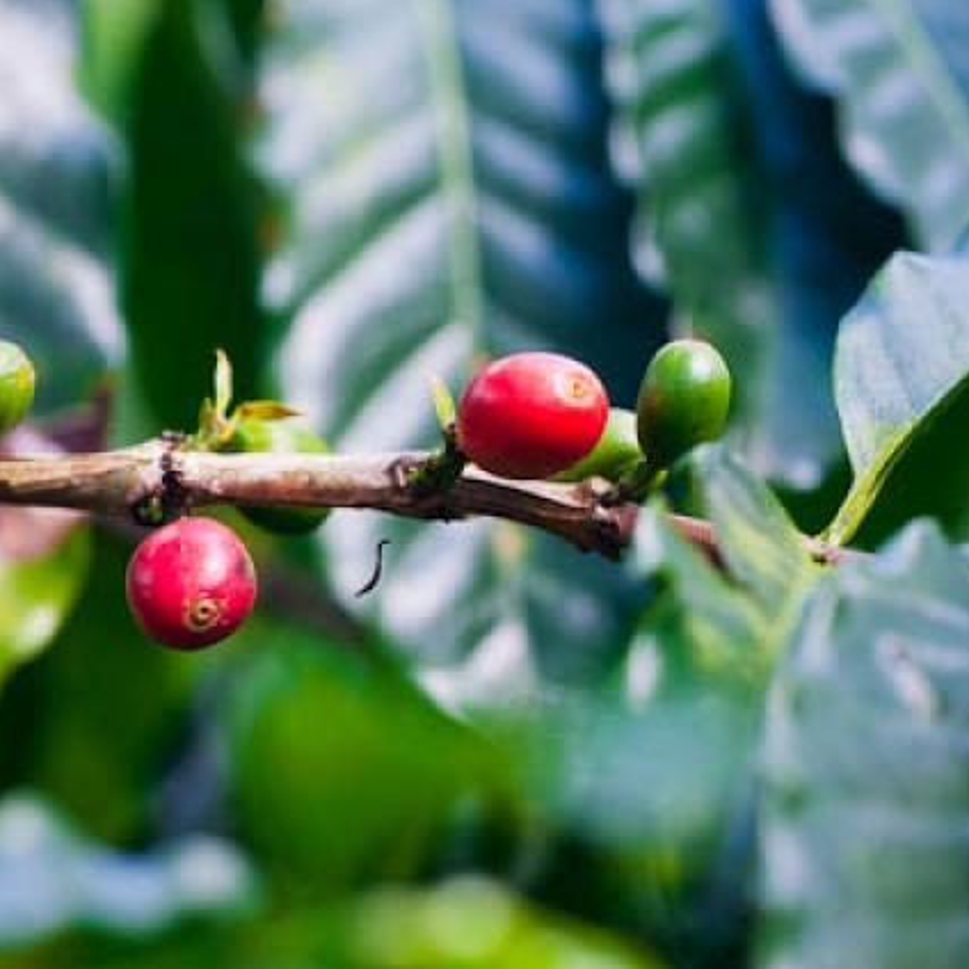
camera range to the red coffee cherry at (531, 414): 239 millimetres
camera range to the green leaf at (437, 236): 367 millimetres
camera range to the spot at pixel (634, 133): 379 millimetres
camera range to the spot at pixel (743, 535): 234 millimetres
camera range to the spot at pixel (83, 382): 345 millimetres
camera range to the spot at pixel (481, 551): 339 millimetres
